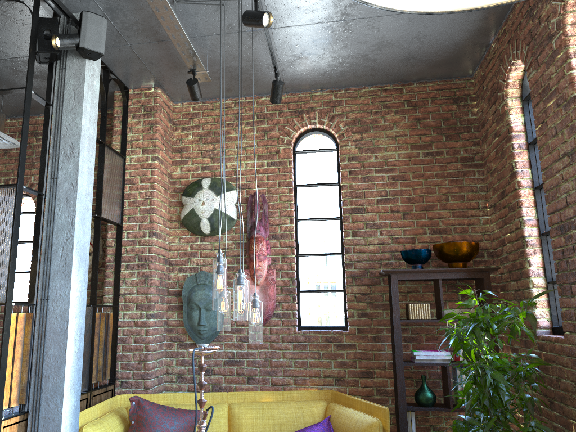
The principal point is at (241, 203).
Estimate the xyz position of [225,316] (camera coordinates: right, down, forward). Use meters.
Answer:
(-0.09, 0.63, 2.76)

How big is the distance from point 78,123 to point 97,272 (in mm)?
1170

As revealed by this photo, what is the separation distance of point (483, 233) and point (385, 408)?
65.1 inches

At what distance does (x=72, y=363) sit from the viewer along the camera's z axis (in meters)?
2.88

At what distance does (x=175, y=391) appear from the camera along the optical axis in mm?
4160

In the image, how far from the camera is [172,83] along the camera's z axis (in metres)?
4.33

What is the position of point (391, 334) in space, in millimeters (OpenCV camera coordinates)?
(1164, 1014, 3817)

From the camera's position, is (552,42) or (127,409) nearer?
(552,42)

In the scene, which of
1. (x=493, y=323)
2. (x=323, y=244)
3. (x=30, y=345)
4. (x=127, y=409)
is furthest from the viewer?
(x=323, y=244)

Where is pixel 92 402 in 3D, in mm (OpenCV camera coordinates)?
(-1055, 1422, 3537)

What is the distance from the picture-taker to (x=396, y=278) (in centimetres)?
368

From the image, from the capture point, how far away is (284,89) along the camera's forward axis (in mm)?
4453

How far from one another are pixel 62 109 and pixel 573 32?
2.93 metres

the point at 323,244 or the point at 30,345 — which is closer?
the point at 30,345

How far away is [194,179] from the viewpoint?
4.53m

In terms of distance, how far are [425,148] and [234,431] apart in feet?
8.92

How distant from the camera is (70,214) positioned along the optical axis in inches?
118

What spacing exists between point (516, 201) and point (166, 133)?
2863mm

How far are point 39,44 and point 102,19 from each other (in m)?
0.43

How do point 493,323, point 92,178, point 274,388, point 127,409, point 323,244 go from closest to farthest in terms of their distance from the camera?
1. point 493,323
2. point 92,178
3. point 127,409
4. point 274,388
5. point 323,244

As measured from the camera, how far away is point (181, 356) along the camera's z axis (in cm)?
420

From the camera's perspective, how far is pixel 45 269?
295 cm

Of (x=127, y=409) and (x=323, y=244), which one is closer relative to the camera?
(x=127, y=409)
